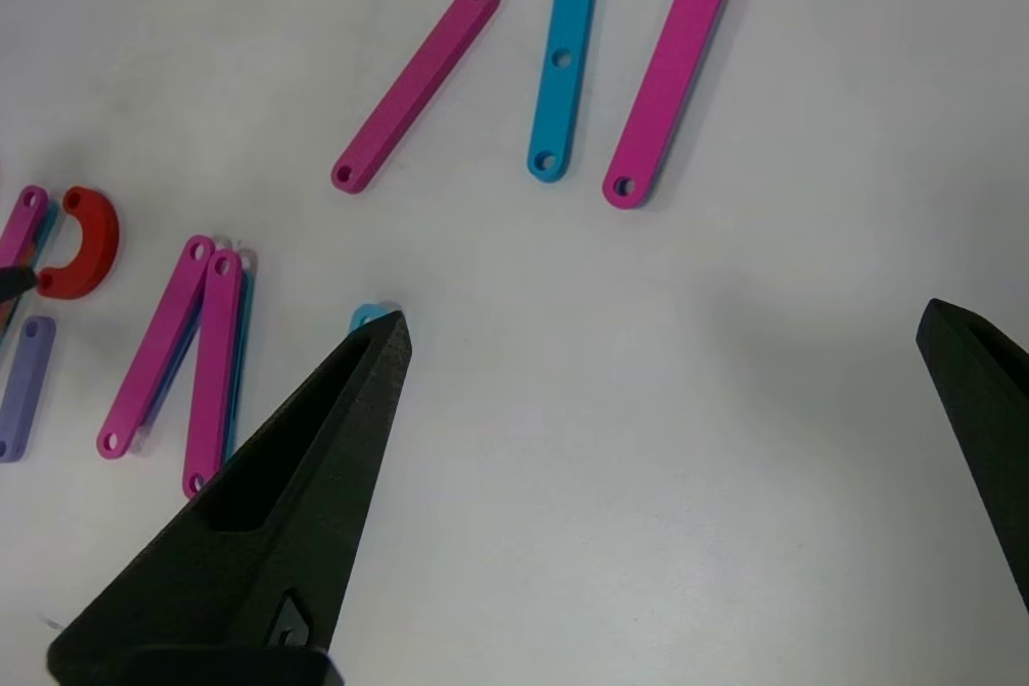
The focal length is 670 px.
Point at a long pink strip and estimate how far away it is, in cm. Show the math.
Pixel: (174, 311)
Edge pixels: (108, 458), (208, 238)
Span in the image = sqrt((208 - 108)^2 + (458 - 238)^2) = 242 px
Physical span ≈ 13.1 cm
Distance from the camera = focal length * physical span / span in the image = 670 * 13.1 / 242 = 36.3 cm
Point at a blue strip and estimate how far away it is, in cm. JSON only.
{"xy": [555, 139], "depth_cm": 30.6}
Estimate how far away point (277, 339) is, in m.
0.345
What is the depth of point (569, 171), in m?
0.311
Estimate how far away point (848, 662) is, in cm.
25.0
